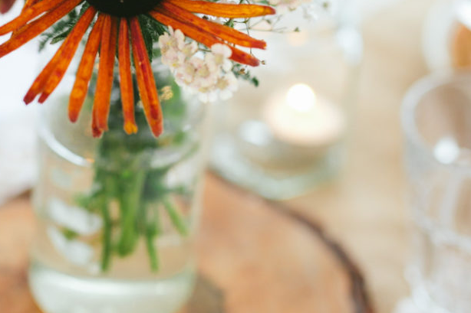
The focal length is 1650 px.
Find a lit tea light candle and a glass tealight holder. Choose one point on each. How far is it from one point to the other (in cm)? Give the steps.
Lit tea light candle: pixel (304, 117), depth: about 85.8 cm
Glass tealight holder: pixel (291, 110), depth: about 86.6 cm
Gap across the image: about 0.6 cm
Depth gap = 86.6 - 85.8 = 0.8 cm
Total distance = sqrt(gap across the image^2 + depth gap^2) = sqrt(0.6^2 + 0.8^2) = 1.0 cm
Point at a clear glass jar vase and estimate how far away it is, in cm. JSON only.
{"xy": [116, 216], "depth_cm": 69.7}
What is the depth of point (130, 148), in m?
0.682
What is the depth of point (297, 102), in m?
0.866
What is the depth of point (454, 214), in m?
0.775
